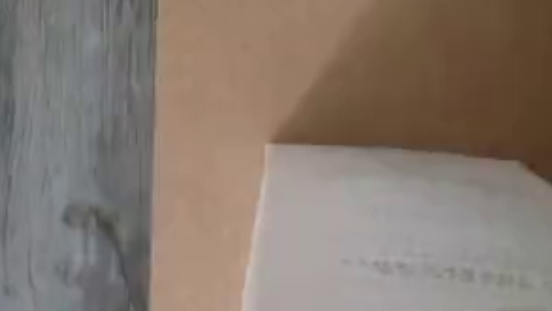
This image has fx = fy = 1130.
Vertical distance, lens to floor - 366 mm
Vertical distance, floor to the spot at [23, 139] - 0 mm
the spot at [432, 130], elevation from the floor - 75 mm
